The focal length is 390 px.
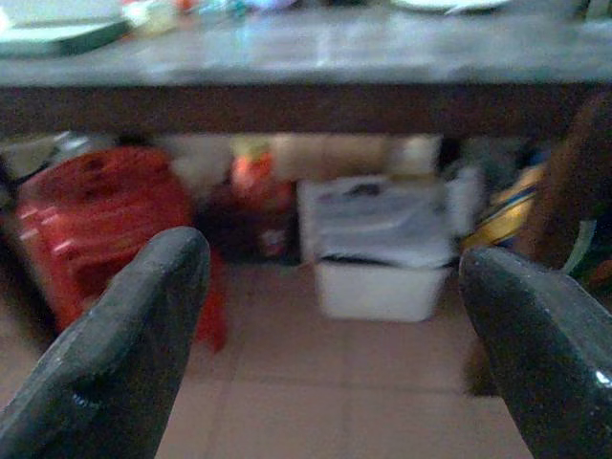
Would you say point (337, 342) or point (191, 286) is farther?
point (337, 342)

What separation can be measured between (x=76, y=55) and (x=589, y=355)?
2.119 feet

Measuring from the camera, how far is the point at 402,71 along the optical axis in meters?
0.418

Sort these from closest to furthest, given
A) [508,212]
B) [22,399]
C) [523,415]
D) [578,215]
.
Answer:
[22,399]
[523,415]
[578,215]
[508,212]

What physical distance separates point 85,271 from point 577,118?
835 millimetres

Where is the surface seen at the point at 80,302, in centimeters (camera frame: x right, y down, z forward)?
(-45.7, 14.9, 77.5)

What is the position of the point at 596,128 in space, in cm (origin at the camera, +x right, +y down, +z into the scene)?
(34.4, -11.9, 45.7)

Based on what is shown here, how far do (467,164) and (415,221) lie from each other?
23.9 cm

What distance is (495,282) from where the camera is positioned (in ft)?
0.280

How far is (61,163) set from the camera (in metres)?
0.862

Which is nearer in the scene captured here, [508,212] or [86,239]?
[86,239]

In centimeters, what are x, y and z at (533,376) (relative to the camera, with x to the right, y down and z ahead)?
(4.2, 2.7, 7.1)

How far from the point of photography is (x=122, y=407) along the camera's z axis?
0.060 metres

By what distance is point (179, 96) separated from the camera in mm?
459

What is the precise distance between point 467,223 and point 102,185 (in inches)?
32.95

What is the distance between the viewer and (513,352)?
0.252 feet

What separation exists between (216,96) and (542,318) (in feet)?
1.477

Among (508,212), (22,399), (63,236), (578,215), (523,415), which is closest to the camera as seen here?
(22,399)

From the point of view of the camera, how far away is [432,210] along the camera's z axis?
0.982 m

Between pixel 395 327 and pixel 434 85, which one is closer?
pixel 434 85

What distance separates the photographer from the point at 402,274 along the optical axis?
35.67 inches

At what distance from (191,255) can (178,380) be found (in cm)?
2.6

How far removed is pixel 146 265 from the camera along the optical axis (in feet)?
0.249
